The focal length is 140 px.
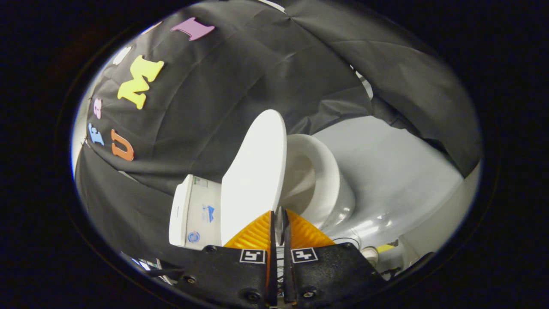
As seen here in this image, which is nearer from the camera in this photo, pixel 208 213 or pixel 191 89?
pixel 208 213

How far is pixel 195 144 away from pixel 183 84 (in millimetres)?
524

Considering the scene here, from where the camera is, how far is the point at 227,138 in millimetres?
947

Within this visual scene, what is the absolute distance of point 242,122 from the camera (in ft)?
2.939

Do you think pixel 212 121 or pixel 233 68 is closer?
pixel 233 68

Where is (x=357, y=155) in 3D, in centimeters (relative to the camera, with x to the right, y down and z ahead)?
(41.3, -0.7, 63.4)

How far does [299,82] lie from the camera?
28.62 inches

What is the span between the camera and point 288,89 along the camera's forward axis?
77.8 cm

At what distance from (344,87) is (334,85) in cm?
6.7

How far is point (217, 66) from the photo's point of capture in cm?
54.7

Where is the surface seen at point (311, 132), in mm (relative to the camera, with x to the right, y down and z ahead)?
(253, -210, 1023)

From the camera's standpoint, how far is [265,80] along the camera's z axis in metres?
0.708

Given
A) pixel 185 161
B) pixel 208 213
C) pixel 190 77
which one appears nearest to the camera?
pixel 208 213

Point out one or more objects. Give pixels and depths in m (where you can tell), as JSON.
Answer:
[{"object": "pale grey floor", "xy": [394, 171], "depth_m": 0.439}, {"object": "white cistern", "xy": [193, 214], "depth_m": 0.394}, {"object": "white toilet lid", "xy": [255, 171]}]

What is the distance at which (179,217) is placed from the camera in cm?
35.4

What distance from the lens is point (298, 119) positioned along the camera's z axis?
3.210 feet

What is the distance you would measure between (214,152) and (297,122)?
69.1 centimetres

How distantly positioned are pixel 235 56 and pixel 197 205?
0.858 m
